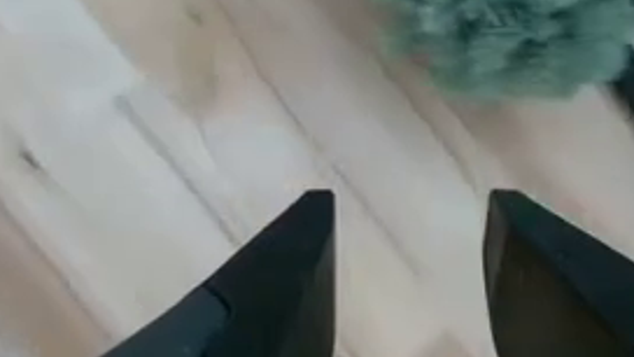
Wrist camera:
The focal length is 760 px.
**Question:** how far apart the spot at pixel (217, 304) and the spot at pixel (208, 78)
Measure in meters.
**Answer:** About 0.364 m

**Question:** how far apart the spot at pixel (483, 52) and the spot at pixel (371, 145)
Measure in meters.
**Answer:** About 0.112 m

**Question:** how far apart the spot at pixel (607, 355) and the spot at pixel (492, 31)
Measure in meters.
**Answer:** About 0.287 m

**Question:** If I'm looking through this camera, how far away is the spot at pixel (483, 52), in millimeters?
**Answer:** About 342 mm

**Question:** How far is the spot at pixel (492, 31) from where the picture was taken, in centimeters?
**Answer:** About 33.9 cm

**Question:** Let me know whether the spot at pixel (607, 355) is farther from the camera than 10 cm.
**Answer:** No

